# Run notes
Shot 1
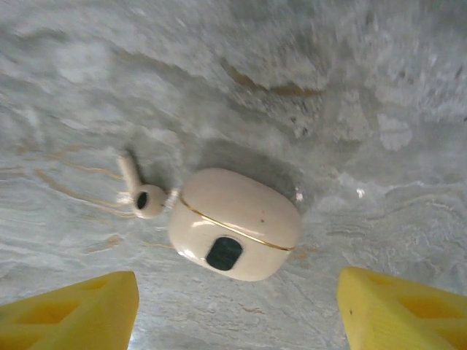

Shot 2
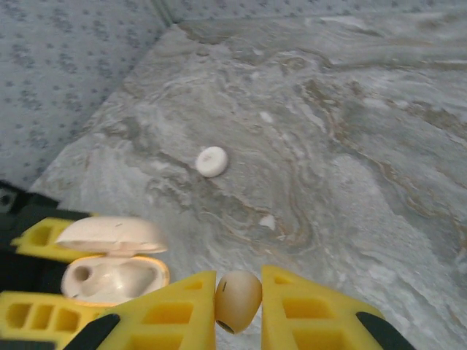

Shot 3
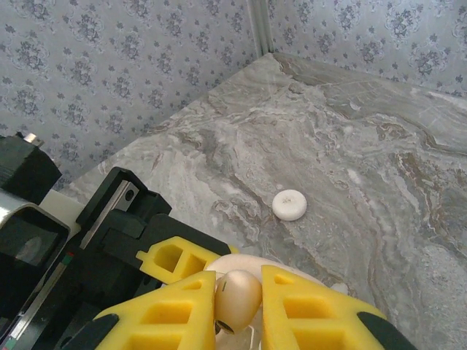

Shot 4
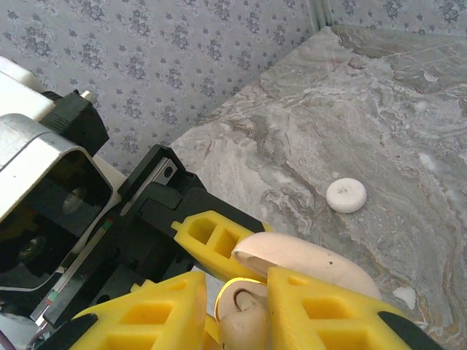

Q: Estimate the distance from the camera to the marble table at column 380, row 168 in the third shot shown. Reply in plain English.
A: 433 millimeters.
